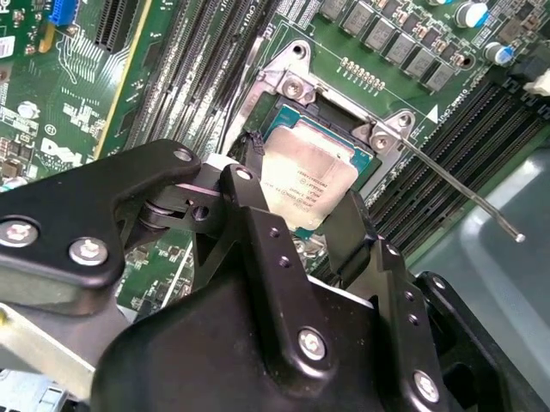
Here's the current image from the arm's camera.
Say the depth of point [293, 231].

I'd estimate 6.6 in.

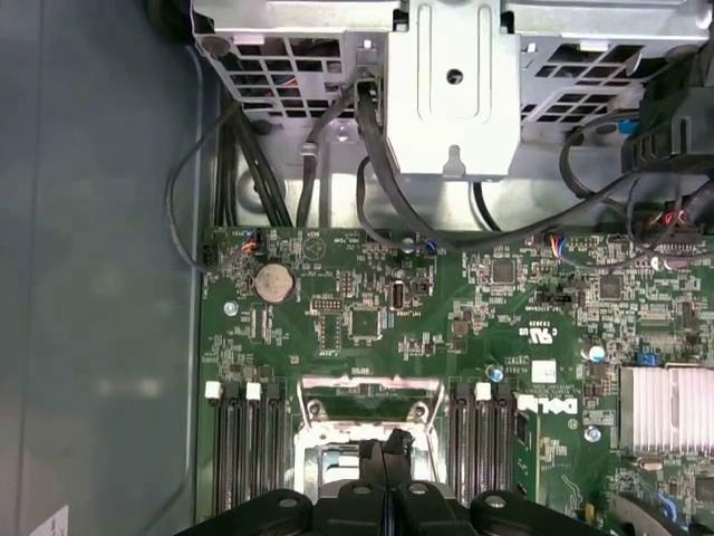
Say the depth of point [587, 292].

I'd estimate 9.4 in.

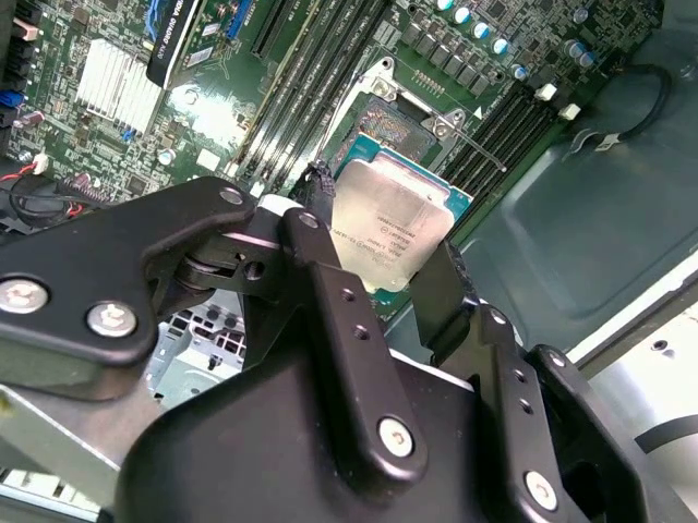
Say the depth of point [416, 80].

I'd estimate 10.4 in.

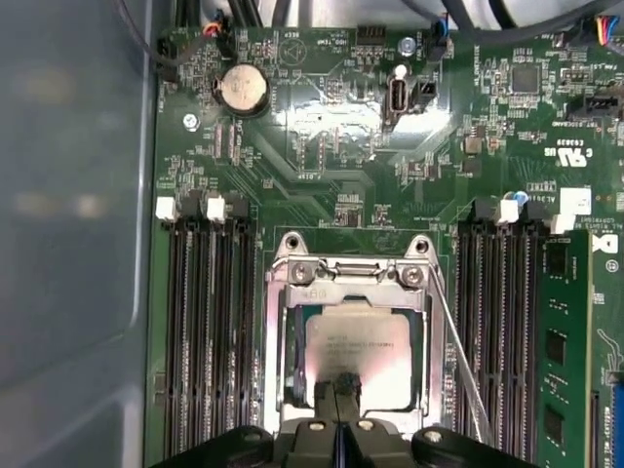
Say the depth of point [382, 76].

I'd estimate 6.7 in.

